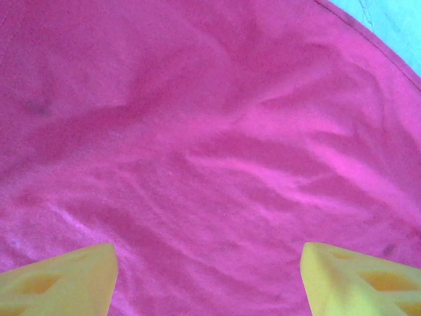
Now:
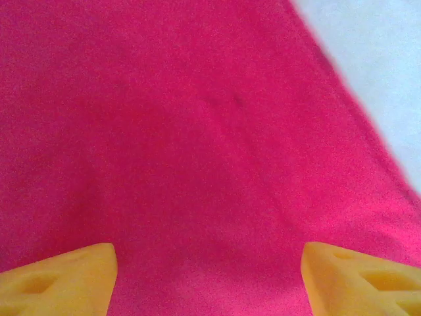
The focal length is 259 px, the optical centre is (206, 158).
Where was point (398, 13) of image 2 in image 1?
out of view
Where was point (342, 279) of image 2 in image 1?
on the gripper
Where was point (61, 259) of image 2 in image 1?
on the gripper
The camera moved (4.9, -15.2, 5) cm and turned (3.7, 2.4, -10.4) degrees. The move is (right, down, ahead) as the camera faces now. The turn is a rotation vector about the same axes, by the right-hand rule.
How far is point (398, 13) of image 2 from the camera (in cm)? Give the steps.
In image 1: out of view, so can't triangulate
Estimated depth ≈ 12.0 cm
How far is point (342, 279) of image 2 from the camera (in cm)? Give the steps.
In image 1: it moves with the camera, so can't triangulate
Estimated depth ≈ 6.7 cm
